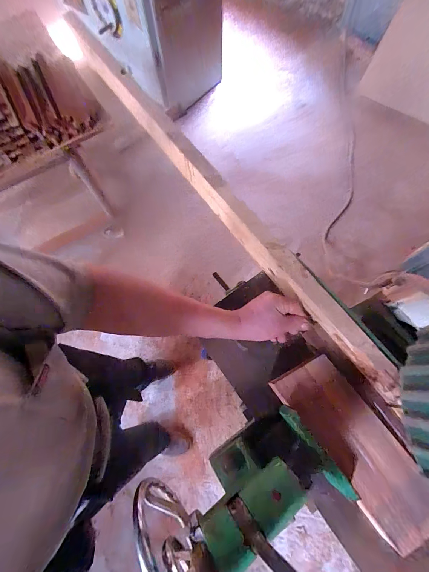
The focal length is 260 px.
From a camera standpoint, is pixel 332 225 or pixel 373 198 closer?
pixel 332 225

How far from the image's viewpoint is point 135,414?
1207 millimetres

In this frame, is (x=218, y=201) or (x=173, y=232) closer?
(x=218, y=201)

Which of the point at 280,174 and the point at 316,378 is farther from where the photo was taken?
the point at 280,174

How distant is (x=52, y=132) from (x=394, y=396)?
105.5cm

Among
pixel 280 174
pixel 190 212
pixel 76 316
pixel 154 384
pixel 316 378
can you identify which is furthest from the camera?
pixel 280 174

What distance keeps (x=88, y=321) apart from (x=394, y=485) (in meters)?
0.477

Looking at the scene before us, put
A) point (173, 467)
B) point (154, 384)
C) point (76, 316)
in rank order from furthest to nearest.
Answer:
point (154, 384), point (173, 467), point (76, 316)

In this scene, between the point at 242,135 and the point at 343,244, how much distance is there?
1067 millimetres

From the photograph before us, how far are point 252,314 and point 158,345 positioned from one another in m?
1.007

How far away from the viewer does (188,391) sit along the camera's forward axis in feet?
4.121

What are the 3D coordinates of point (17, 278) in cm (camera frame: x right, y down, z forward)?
(-19.2, -0.7, 24.8)

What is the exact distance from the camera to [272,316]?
0.415 metres

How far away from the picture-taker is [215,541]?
299mm

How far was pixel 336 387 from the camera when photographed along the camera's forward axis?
0.409 m

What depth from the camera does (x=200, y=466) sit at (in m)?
1.075

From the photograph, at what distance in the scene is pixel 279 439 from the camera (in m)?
0.409

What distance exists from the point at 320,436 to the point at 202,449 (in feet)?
3.010

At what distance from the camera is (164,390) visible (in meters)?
1.259

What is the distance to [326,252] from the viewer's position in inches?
60.24

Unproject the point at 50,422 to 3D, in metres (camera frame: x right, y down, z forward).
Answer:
(-0.173, 0.144, 0.268)

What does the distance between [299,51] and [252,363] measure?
256.3 cm

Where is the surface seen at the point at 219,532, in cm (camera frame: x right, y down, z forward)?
(0.5, 29.4, 30.7)
